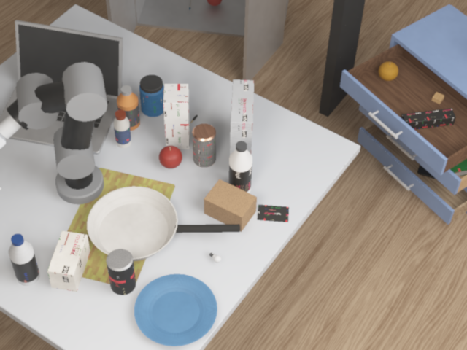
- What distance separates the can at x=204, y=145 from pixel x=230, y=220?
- The distance separating the can at x=204, y=145 and pixel x=230, y=220 is roughly 0.8 feet.
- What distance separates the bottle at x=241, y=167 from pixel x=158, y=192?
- The distance separating the bottle at x=241, y=167 and pixel x=158, y=192 is roughly 0.8 feet.
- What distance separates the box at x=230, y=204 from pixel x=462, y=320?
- The distance separating the box at x=230, y=204 and pixel x=462, y=320 is roughly 3.5 feet.
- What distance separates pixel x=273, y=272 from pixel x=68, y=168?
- The distance separating pixel x=273, y=272 and pixel x=68, y=168 is roughly 3.4 feet.
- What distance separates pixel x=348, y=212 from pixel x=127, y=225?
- The distance separating pixel x=348, y=212 and pixel x=127, y=225 is roughly 3.7 feet.
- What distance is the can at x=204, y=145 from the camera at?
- The estimated depth of the can at x=204, y=145 from the camera is 8.1 feet.
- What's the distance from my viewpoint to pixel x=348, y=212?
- Along the camera's viewing axis, pixel x=348, y=212 is 10.7 feet out.
